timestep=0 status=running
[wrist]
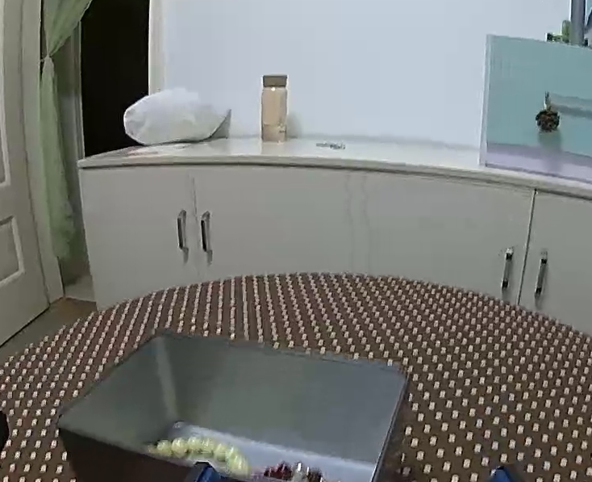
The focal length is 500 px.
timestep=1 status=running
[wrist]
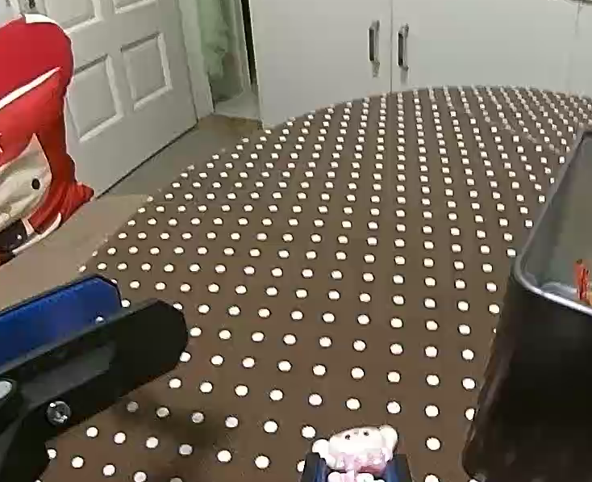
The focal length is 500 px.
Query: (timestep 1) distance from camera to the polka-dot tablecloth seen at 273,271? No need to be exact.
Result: ~8 in
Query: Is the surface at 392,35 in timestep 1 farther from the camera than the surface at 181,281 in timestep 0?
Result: no
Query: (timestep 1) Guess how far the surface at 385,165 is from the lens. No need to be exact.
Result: ~10 in
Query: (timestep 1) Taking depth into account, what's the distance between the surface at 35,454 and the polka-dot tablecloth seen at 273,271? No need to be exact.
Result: ~5 in
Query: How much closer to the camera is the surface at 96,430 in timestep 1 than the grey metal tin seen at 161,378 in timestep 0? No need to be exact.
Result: 5 in
